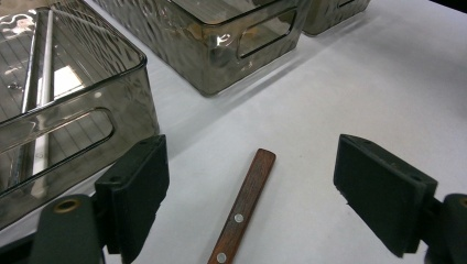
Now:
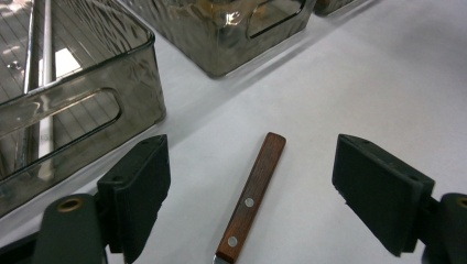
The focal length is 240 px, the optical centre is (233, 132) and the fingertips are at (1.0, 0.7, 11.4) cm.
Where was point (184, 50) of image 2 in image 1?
[178, 69]
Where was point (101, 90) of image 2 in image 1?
[95, 110]
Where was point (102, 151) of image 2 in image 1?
[96, 168]
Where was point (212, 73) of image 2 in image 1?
[204, 91]
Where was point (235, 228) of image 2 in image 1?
[224, 244]
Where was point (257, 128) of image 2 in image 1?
[247, 144]
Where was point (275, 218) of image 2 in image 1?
[265, 234]
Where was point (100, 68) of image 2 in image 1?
[95, 89]
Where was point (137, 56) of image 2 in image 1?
[131, 77]
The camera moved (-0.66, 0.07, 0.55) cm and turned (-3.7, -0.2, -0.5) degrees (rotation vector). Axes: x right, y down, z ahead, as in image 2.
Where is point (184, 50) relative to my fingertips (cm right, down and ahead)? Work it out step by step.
In image 1: (178, 69)
Lens distortion: small
Without the rotation = (178, 69) rotated by (3.7, 0.2, 0.5) degrees = (178, 52)
Disparity in x = 178 - 184 = -6 px, too small to triangulate
Depth by eye ≈ 23.5 cm
Right of the camera = (x - centre x) * depth / focal length = (184 - 233) * 23.5 / 240 = -4.8 cm
Down from the camera = (y - centre y) * depth / focal length = (50 - 132) * 23.5 / 240 = -8.0 cm
From the fingertips = (right, down, depth) - fingertips = (-4.8, -8.0, 23.5) - (1.0, 0.7, 11.4) = (-5.8, -8.7, 12.1) cm
Would the fingertips close on that exact spot? no
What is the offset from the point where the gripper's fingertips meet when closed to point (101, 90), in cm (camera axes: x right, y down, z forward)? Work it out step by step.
In image 1: (95, 110)
Lens distortion: small
Without the rotation = (95, 110) rotated by (3.7, 0.2, 0.5) degrees = (95, 93)
Disparity in x = 95 - 101 = -6 px, too small to triangulate
Depth by eye ≈ 13.4 cm
Right of the camera = (x - centre x) * depth / focal length = (101 - 233) * 13.4 / 240 = -7.4 cm
Down from the camera = (y - centre y) * depth / focal length = (90 - 132) * 13.4 / 240 = -2.3 cm
From the fingertips = (right, down, depth) - fingertips = (-7.4, -2.3, 13.4) - (1.0, 0.7, 11.4) = (-8.4, -3.0, 2.0) cm
Would the fingertips close on that exact spot? no
